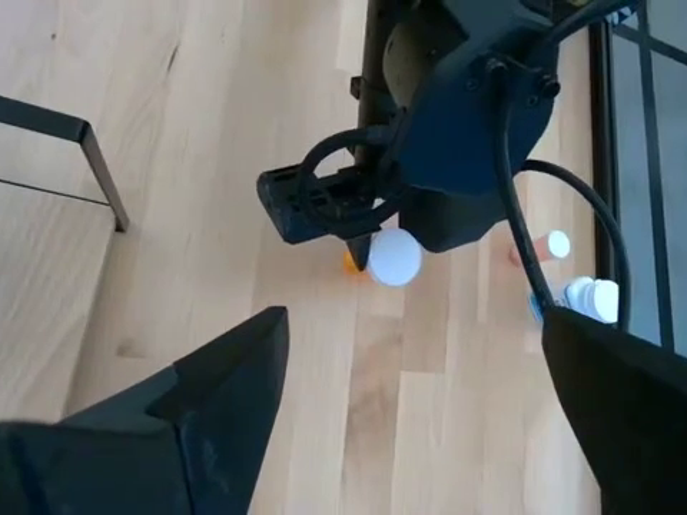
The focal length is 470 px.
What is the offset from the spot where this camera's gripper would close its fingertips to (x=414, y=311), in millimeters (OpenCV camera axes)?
(53, 33, 333)

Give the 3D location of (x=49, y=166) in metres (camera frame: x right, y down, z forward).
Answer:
(-0.224, -0.070, 0.361)

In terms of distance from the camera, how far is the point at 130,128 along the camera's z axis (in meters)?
0.387

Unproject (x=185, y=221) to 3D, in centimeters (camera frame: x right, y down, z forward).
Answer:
(-13.0, -3.0, 38.8)

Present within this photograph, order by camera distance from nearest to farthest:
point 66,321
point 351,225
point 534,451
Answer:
point 351,225 → point 66,321 → point 534,451

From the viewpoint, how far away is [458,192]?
8.22 inches

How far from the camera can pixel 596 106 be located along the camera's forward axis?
566 mm

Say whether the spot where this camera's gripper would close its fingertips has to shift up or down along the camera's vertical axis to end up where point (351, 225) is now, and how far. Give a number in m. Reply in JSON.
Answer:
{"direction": "up", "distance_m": 0.038}

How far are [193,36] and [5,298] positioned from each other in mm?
266

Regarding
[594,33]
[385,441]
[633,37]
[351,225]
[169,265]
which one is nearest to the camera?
[351,225]

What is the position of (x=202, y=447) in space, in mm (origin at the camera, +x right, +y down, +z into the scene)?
(-22, 29, 72)

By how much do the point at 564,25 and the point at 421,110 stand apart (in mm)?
58

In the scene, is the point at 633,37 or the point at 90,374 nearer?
the point at 90,374

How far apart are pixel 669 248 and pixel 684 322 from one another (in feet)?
1.001

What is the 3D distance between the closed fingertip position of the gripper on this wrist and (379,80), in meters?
0.188

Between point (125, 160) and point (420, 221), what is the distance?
9.92 inches

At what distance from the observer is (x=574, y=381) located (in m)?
0.089

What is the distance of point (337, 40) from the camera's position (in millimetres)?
469

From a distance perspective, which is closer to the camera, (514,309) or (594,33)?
(514,309)

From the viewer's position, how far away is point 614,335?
8.7 centimetres

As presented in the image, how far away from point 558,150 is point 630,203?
1.549m

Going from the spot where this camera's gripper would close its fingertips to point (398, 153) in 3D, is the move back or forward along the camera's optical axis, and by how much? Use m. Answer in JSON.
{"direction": "forward", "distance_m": 0.083}

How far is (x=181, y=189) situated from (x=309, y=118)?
13.8 cm

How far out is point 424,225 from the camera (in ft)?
0.898

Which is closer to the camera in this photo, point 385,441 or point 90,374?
point 90,374

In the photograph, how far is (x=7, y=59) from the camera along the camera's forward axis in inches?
14.40

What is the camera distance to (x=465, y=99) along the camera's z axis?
0.178 meters
